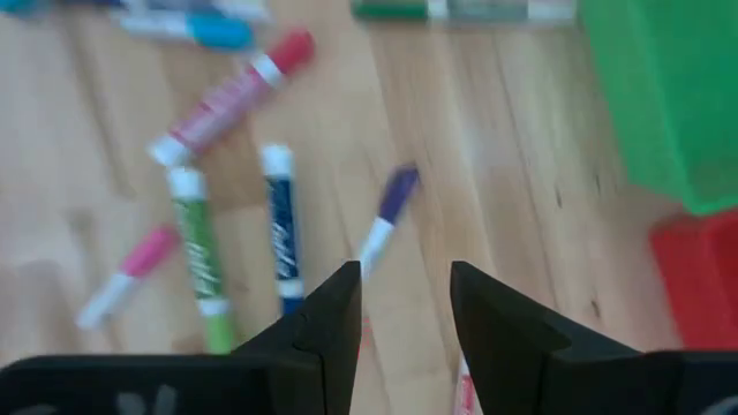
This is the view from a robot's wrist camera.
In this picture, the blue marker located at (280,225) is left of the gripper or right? Left
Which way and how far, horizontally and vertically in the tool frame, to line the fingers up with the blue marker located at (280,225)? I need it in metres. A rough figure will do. 0.06 metres left, 0.03 metres down
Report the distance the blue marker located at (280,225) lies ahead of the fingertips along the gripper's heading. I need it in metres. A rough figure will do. 0.11 metres
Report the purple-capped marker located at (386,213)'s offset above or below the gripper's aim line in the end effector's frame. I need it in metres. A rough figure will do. 0.03 metres down
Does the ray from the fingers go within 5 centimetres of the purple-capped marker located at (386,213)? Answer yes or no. Yes
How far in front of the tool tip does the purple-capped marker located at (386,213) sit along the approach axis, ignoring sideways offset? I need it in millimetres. 120 millimetres
